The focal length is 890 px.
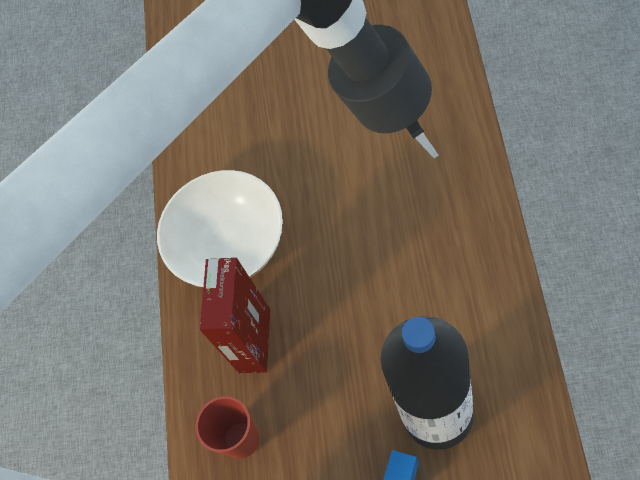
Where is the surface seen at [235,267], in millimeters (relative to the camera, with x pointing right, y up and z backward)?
(-99, -32, -1041)

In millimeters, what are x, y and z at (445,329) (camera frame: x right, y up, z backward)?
(124, -88, -880)

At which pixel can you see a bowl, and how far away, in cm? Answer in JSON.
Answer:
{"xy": [219, 224], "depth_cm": 126.8}

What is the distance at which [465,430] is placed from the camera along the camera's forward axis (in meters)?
1.06

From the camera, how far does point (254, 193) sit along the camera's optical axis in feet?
4.10

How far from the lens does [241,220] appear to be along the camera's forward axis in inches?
49.77

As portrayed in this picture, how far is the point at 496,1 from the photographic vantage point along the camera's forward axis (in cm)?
245.7

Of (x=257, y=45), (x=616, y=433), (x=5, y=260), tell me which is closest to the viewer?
(x=5, y=260)

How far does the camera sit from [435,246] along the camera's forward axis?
3.935ft

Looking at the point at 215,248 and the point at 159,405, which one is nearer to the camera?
the point at 215,248

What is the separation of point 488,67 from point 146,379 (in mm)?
1196

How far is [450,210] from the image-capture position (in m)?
1.22

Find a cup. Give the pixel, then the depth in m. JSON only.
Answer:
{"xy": [227, 428], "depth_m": 1.135}

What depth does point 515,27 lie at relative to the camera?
7.908ft

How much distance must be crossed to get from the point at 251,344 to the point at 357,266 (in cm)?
19.8

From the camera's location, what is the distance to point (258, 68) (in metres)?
1.38

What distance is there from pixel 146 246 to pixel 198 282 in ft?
3.82

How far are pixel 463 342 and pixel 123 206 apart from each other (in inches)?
65.08

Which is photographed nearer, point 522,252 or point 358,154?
point 522,252
